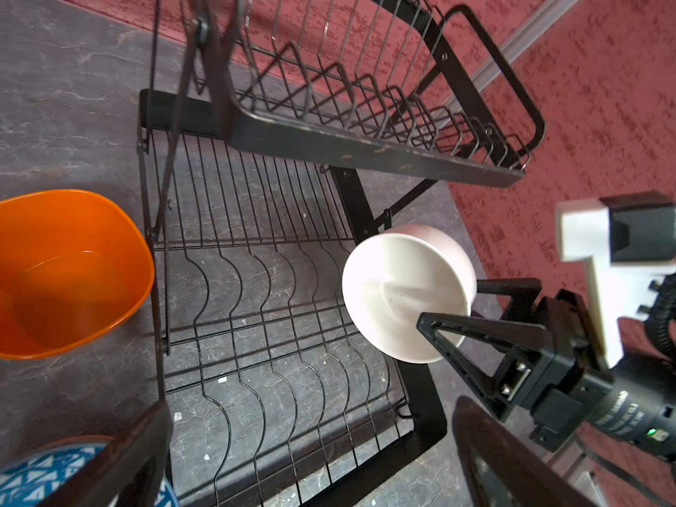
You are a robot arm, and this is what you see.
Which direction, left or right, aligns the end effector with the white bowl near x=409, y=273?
Right
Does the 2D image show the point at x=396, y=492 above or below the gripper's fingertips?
Below
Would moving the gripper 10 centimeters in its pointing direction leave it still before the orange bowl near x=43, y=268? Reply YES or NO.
YES
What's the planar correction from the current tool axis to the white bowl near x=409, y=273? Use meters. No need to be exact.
0.09 meters right / 0.04 meters down
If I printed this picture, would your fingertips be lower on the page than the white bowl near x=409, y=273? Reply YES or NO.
YES
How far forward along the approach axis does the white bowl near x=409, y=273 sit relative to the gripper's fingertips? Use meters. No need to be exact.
0.15 meters
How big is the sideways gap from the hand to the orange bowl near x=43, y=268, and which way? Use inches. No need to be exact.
9 inches left
